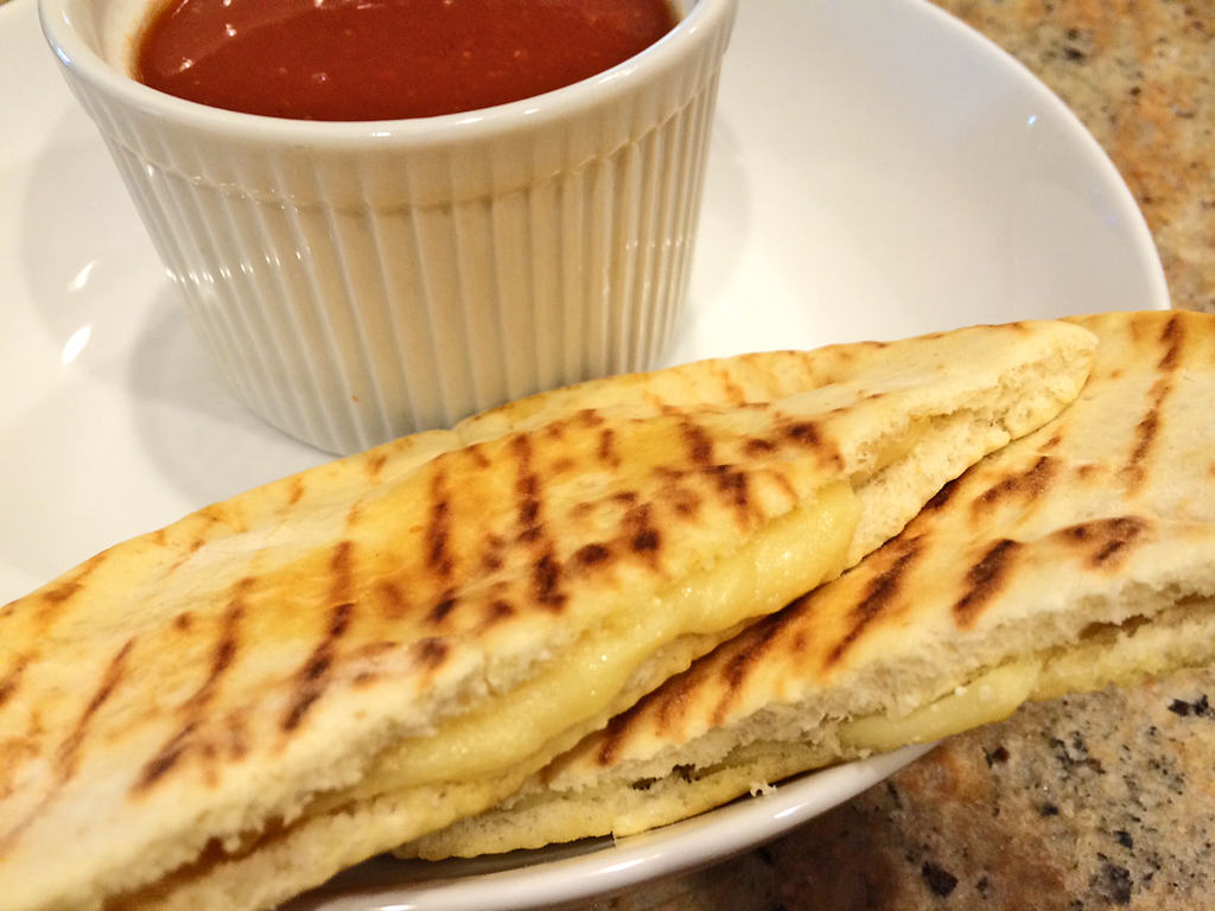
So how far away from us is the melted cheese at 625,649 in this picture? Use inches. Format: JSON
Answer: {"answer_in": 5.6}
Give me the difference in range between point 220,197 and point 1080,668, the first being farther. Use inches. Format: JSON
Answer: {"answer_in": 0.9}
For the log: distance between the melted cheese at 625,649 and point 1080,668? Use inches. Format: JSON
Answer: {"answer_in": 1.9}
